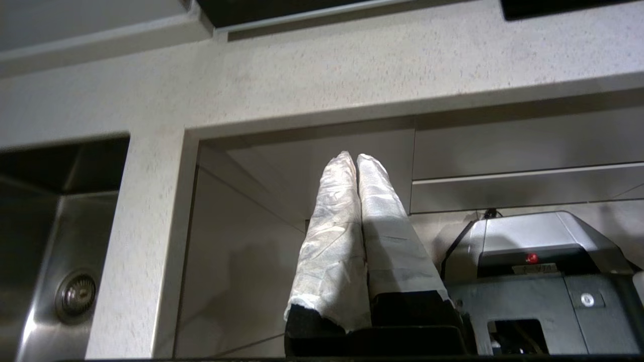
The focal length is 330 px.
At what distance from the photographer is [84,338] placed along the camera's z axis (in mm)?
708

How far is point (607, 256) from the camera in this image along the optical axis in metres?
0.818
